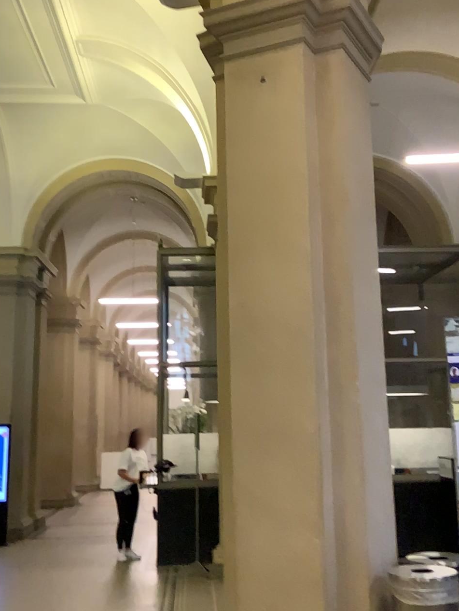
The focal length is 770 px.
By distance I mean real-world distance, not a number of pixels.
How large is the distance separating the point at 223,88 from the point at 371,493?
2.62m

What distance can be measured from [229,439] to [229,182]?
1551 mm

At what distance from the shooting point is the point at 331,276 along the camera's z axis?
4.58m

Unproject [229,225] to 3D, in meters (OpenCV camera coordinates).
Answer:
(0.00, -0.49, 4.72)

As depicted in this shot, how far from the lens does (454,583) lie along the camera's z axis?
4089 mm

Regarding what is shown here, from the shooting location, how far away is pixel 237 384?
4542 mm

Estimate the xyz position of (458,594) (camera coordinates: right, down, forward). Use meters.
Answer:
(1.20, 1.51, 4.07)

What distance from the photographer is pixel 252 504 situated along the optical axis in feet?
14.3

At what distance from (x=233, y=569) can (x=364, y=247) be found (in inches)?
80.6

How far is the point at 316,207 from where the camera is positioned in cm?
453

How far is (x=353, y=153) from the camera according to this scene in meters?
4.91

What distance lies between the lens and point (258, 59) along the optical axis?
15.3 ft

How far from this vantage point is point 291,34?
15.3ft

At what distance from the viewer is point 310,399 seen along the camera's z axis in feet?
14.0

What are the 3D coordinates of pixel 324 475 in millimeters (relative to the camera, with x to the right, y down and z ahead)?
(514, 920, 4210)

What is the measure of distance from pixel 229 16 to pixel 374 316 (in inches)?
81.8
